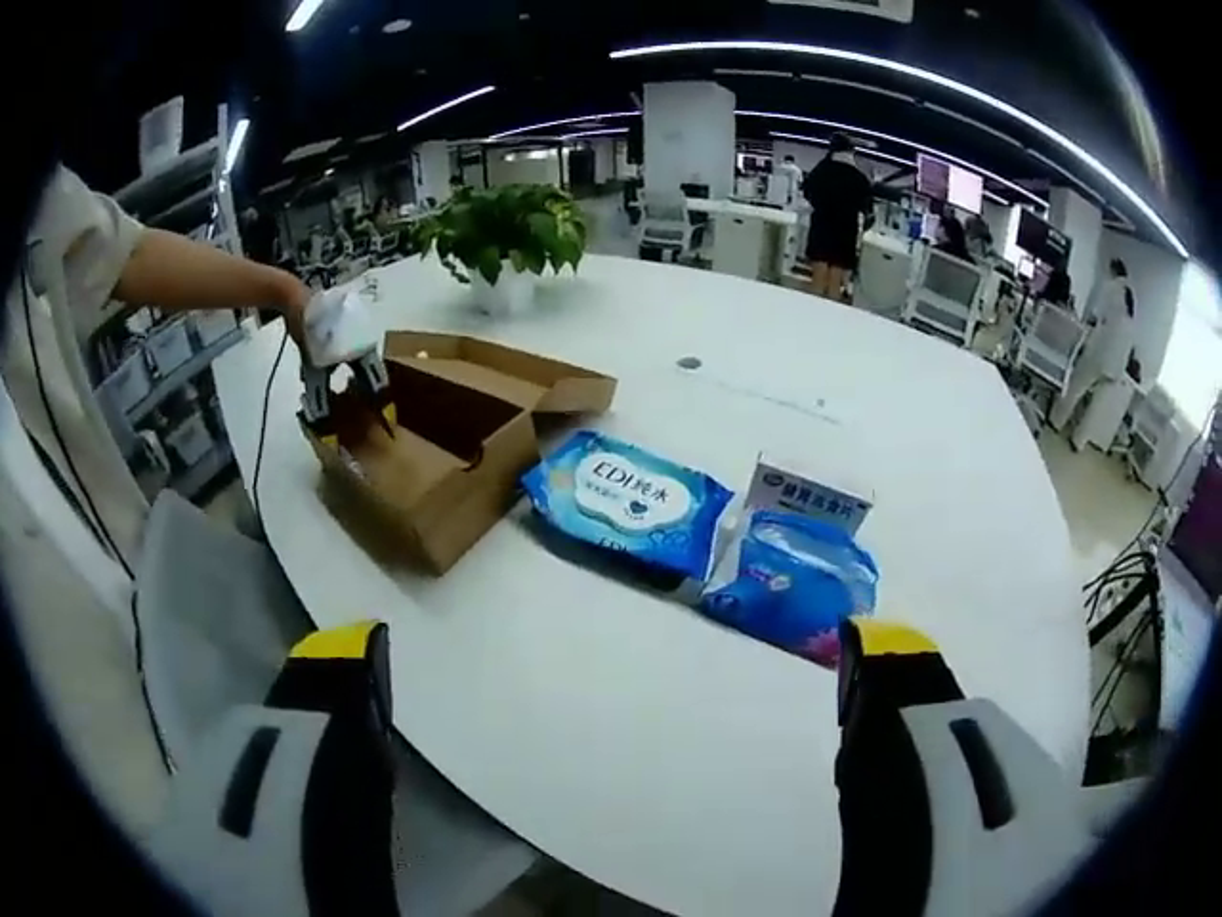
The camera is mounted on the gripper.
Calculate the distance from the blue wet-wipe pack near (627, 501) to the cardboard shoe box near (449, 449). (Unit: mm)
roughly 248 millimetres

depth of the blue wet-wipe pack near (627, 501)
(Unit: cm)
roughly 34.7 centimetres

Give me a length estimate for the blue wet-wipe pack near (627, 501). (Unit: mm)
roughly 173 millimetres

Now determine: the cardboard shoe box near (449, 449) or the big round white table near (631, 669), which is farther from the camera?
the cardboard shoe box

